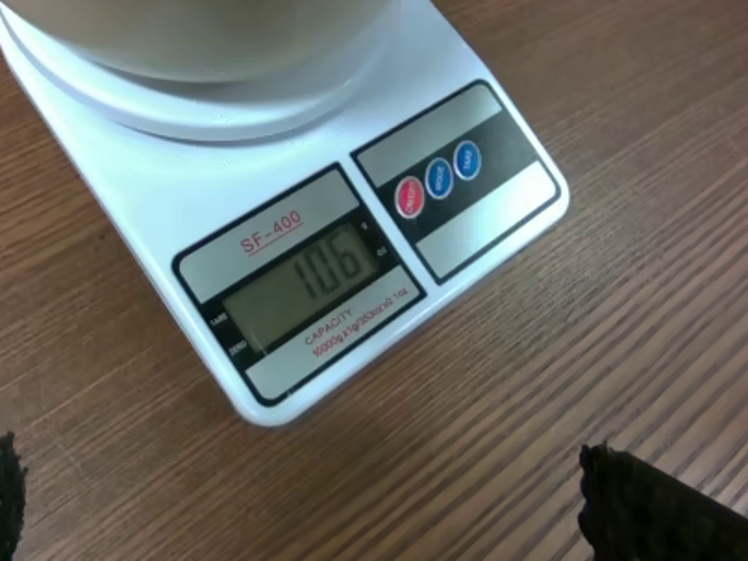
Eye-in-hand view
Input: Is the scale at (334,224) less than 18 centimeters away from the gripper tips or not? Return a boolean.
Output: true
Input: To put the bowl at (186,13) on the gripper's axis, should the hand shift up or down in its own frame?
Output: up
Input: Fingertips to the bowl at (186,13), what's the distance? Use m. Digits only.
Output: 0.100
